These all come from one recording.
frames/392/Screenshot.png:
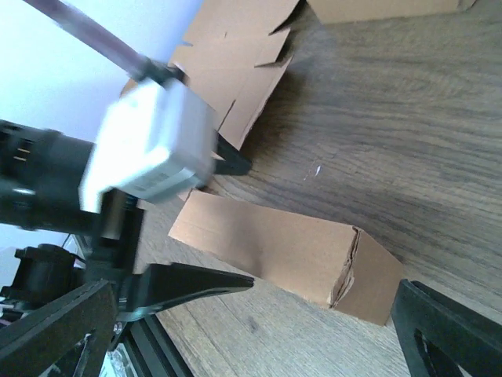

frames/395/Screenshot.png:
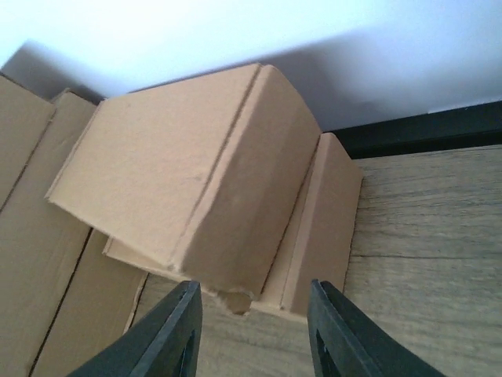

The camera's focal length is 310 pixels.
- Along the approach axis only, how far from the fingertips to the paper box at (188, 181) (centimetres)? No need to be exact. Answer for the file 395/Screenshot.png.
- 4cm
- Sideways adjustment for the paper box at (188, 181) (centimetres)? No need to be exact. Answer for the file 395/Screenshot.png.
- left by 3cm
